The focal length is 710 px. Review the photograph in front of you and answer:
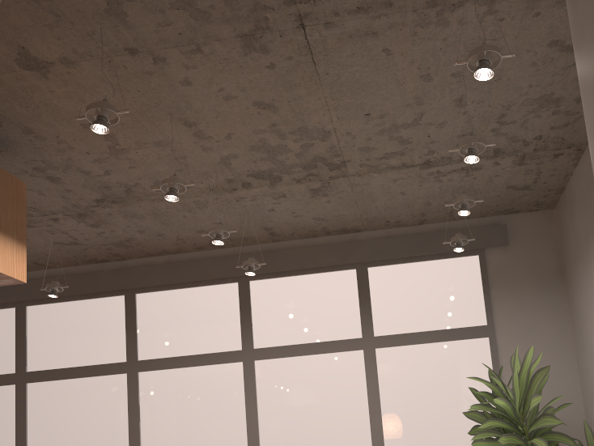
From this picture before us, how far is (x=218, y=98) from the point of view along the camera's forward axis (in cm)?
380

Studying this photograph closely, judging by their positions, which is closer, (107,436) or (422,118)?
(422,118)

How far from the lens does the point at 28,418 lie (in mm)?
6118

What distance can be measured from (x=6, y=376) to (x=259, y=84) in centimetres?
403

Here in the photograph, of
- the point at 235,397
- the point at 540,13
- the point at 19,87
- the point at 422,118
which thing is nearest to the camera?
the point at 540,13

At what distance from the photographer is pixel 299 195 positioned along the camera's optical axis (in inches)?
204

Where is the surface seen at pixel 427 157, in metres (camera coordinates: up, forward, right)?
(0.42, 4.68, 0.85)

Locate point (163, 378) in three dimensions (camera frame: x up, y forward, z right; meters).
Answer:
(-1.32, 6.01, -1.14)

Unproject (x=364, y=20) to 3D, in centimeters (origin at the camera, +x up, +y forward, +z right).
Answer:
(87, 324, 30)

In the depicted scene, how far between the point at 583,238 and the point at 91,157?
3.30 m

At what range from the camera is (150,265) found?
6.35 m

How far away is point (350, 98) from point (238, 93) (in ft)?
1.94

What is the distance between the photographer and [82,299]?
250 inches

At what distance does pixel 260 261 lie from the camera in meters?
6.12

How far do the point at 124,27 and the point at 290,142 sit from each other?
1382mm

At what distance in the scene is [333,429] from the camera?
18.4ft

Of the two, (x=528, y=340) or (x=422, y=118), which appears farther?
(x=528, y=340)

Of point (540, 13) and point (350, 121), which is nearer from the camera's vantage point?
point (540, 13)

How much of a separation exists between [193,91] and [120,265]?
10.0 feet

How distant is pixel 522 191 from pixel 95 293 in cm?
370

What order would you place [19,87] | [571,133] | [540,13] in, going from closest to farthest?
1. [540,13]
2. [19,87]
3. [571,133]

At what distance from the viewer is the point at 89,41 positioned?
10.7ft

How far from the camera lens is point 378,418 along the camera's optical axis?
558 centimetres
